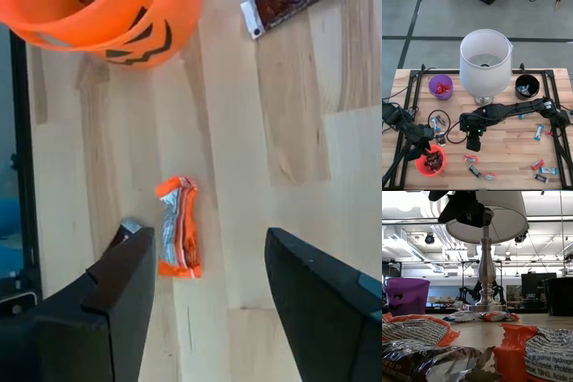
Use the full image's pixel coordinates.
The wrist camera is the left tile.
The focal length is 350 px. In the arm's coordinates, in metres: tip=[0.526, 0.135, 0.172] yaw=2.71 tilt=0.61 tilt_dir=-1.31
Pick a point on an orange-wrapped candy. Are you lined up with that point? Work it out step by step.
Orange-wrapped candy: pixel (179, 242)
Going straight down, the gripper lands at: (291, 234)
Error right in the image ≈ -0.080 m
Error up in the image ≈ -0.007 m
Image right, in the arm's axes = (cos(yaw), sin(yaw)) = (cos(2.71), sin(2.71)) = (-0.908, 0.418)
Image up, in the arm's axes = (-sin(yaw), cos(yaw)) = (-0.418, -0.908)
Move = error right * image right + error up * image up = -0.080 * (-0.908, 0.418) + (-0.007) * (-0.418, -0.908) = (0.076, -0.027) m
Goal = tip + move = (0.526, 0.135) + (0.076, -0.027) = (0.602, 0.108) m
Length of the move = sqrt(0.076^2 + (-0.027)^2) = 0.081 m
Lined up (within 0.02 m)? 0.081 >= 0.02, so no
